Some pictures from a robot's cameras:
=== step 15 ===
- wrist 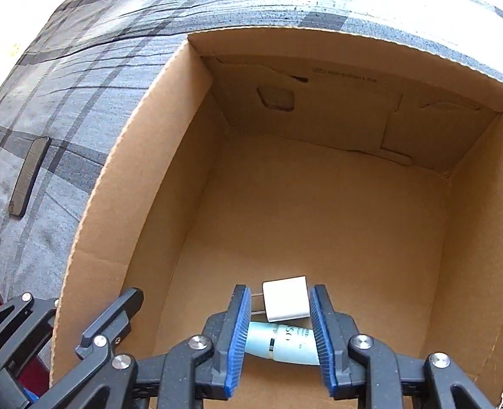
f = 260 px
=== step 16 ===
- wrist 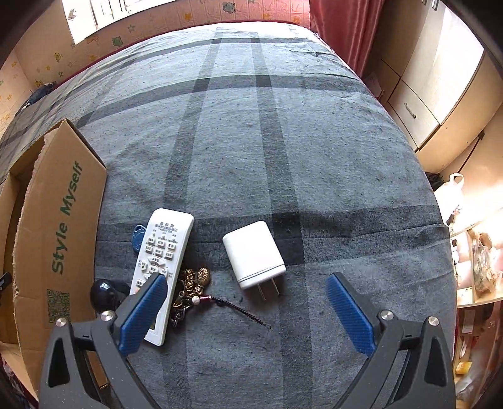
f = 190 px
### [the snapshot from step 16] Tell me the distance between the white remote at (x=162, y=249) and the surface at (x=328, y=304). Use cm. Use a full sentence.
The distance from the white remote at (x=162, y=249) to the surface at (x=328, y=304) is 16.5 cm.

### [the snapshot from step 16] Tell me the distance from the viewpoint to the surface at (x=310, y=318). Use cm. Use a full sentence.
Seen from the camera, the surface at (x=310, y=318) lies at a depth of 15.4 cm.

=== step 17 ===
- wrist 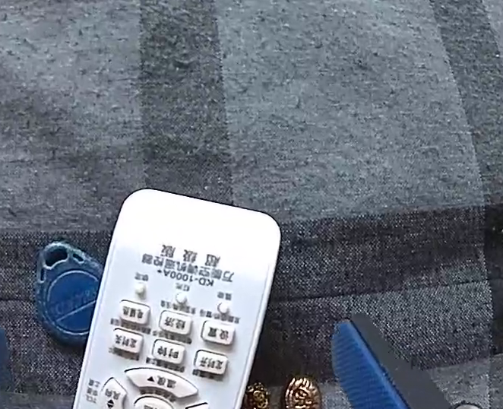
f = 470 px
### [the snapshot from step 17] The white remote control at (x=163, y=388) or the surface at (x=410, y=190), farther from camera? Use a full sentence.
From the camera's viewpoint, the farther of the white remote control at (x=163, y=388) and the surface at (x=410, y=190) is the surface at (x=410, y=190).

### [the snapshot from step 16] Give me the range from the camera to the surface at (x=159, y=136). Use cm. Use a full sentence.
The surface at (x=159, y=136) appears at a camera distance of 24.5 cm.

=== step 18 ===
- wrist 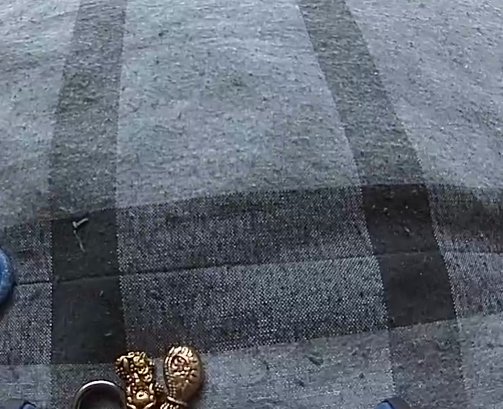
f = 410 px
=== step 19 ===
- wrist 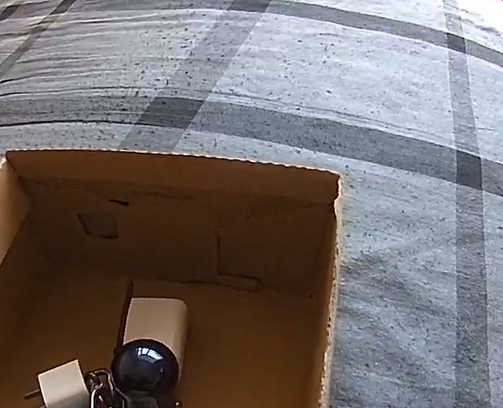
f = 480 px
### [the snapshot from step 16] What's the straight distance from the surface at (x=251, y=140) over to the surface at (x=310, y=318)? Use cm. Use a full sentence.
From the surface at (x=251, y=140) to the surface at (x=310, y=318) it is 21.4 cm.

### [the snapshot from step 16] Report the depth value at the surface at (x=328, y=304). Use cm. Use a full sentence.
The z-distance from the camera to the surface at (x=328, y=304) is 15.7 cm.

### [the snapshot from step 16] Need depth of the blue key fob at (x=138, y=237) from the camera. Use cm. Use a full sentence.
Along the camera's viewing axis, the blue key fob at (x=138, y=237) is 18.6 cm out.

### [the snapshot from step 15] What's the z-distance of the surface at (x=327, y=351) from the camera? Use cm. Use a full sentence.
Seen from the camera, the surface at (x=327, y=351) lies at a depth of 6.9 cm.

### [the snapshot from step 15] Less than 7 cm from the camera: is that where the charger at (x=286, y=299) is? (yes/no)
no

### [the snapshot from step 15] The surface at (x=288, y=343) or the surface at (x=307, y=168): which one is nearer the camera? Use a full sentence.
Between the surface at (x=288, y=343) and the surface at (x=307, y=168), the one that comes first in depth is the surface at (x=288, y=343).

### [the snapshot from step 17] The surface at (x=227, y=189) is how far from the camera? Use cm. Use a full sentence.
From the lens, the surface at (x=227, y=189) is about 14.9 cm away.

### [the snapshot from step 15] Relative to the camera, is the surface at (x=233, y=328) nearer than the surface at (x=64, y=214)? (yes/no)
yes

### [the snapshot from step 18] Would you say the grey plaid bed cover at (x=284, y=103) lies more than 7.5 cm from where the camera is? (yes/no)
yes

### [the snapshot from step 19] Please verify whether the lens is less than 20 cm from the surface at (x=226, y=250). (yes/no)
no

